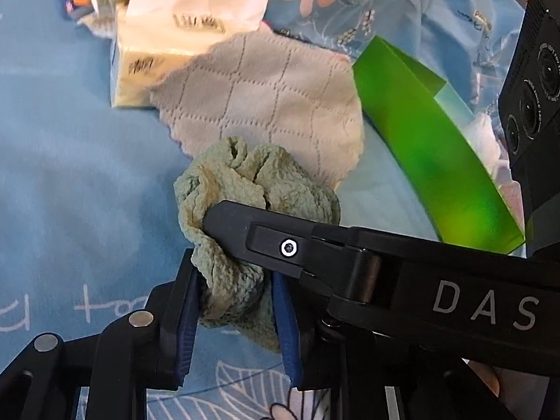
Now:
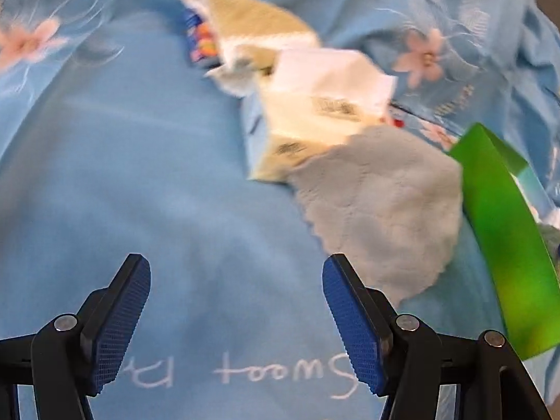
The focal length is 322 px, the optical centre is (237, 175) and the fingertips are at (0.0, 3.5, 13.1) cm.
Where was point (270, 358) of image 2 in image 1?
[137, 289]
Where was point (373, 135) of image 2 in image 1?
[239, 41]
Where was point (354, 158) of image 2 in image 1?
[220, 66]
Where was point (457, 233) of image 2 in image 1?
[360, 140]
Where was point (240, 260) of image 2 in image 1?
[99, 186]
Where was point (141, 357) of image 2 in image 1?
out of view
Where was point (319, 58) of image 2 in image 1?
out of view
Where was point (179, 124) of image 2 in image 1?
[50, 70]
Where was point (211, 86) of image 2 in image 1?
[86, 33]
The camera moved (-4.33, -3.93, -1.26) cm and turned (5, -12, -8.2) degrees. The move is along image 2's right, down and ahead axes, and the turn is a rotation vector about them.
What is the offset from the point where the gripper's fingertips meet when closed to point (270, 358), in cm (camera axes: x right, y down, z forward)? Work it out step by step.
Same point in image 1: (137, 289)
Lens distortion: too large to triangulate
Depth ≈ 15.6 cm
Right of the camera ≈ 1.8 cm
Down from the camera ≈ 10.1 cm
From the fingertips = (right, down, depth) - fingertips = (1.8, 10.1, 15.6) - (0.0, 3.5, 13.1) = (1.8, 6.6, 2.5) cm
If I closed now, would that point be between the fingertips? no
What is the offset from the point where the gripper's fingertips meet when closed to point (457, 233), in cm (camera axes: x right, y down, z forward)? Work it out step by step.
Same point in image 1: (360, 140)
Lens distortion: too large to triangulate
Depth ≈ 22.7 cm
Right of the camera ≈ 18.9 cm
Down from the camera ≈ 5.0 cm
From the fingertips = (right, down, depth) - fingertips = (18.9, 5.0, 22.7) - (0.0, 3.5, 13.1) = (18.9, 1.5, 9.6) cm
If I closed now, would that point be between the fingertips? no
